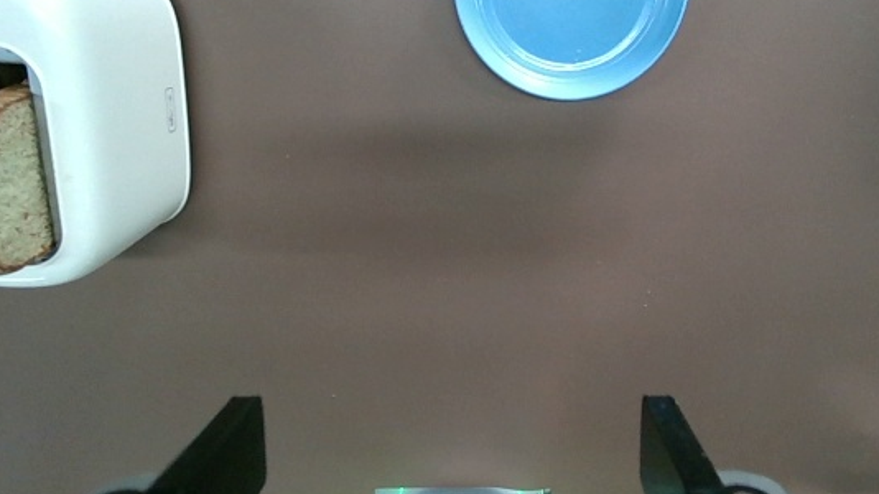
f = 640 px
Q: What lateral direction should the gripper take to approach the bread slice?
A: left
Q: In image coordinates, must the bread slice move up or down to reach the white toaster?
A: up
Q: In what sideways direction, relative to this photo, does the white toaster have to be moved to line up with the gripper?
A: right
